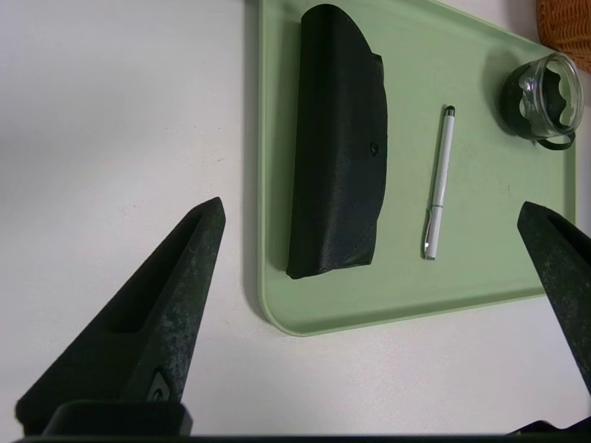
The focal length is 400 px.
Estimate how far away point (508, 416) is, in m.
0.404
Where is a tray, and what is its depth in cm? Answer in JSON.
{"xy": [450, 56], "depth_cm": 36.3}
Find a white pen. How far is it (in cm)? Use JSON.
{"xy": [439, 186], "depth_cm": 34.5}
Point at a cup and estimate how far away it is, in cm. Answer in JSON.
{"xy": [540, 99], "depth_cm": 35.8}
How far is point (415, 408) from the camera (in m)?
0.337
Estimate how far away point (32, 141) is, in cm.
20.2
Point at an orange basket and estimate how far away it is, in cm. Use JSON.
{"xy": [578, 25], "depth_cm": 38.7}
